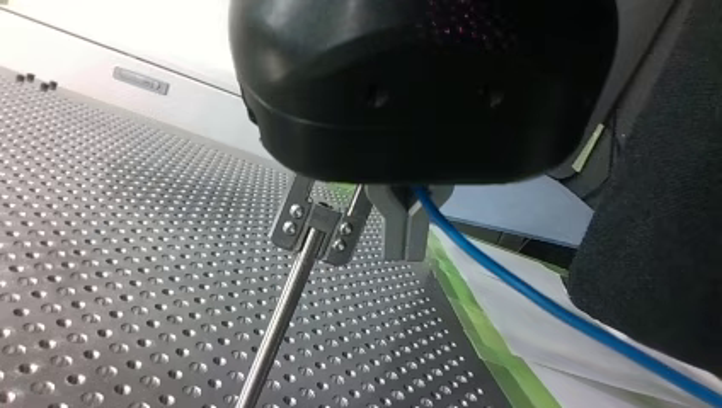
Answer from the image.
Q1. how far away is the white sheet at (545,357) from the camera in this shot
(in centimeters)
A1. The white sheet at (545,357) is at a depth of 48.0 cm.

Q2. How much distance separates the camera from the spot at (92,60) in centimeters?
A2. The spot at (92,60) has a depth from the camera of 116.7 cm.

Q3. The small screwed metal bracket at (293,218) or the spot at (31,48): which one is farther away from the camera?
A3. Ranking the small screwed metal bracket at (293,218) and the spot at (31,48) by depth, the farther comes out as the spot at (31,48).

